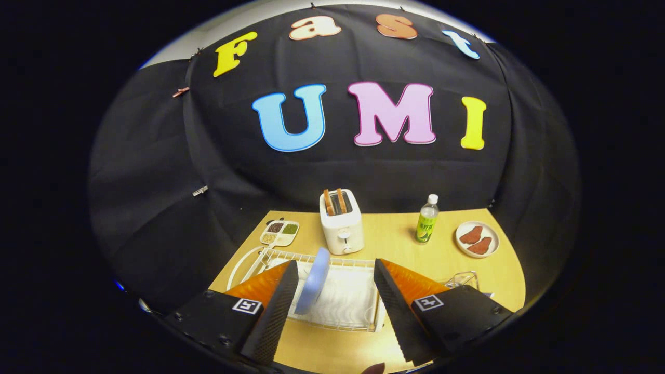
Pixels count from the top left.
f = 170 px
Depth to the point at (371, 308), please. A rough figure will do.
0.34 m

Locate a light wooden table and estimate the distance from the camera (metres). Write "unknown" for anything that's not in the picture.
(395, 239), 0.58 m

